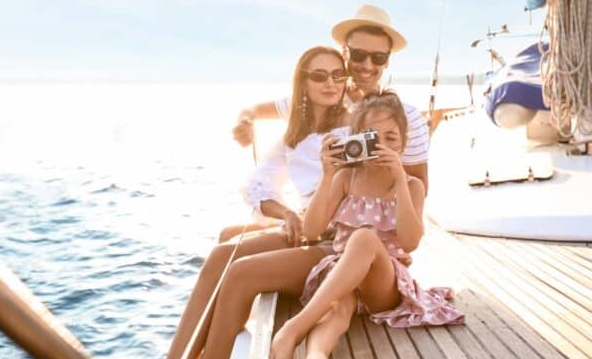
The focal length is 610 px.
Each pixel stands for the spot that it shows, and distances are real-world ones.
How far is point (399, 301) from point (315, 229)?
46cm

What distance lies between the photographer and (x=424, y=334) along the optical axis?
2.44 metres

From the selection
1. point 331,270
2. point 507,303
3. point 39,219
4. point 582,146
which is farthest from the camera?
point 39,219

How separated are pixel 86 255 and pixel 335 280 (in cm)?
723

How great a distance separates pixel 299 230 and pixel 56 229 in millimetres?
8920

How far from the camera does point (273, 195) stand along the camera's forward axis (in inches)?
122

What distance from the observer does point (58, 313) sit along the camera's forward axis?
6.22m

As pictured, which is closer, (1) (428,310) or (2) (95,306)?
(1) (428,310)

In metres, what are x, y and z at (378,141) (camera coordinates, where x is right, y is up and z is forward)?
(0.32, 0.15, 2.35)

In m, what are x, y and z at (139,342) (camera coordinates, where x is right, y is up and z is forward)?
(-1.36, -1.42, 5.36)

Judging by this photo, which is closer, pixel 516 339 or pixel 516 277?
pixel 516 339

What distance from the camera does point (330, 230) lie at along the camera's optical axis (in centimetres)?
272

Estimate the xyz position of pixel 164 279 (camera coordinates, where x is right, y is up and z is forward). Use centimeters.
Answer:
(-155, -118, 726)

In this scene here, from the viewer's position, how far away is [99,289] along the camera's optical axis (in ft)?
22.4

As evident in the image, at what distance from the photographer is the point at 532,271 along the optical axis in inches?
134

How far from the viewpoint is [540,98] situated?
5237 mm

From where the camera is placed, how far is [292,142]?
118 inches

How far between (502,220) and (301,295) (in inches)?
86.2

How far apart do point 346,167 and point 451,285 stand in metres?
1.04

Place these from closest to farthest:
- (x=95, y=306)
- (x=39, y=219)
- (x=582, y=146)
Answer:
(x=582, y=146) < (x=95, y=306) < (x=39, y=219)

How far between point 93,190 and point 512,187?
12331 millimetres

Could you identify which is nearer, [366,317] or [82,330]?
[366,317]

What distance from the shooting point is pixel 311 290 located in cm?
251
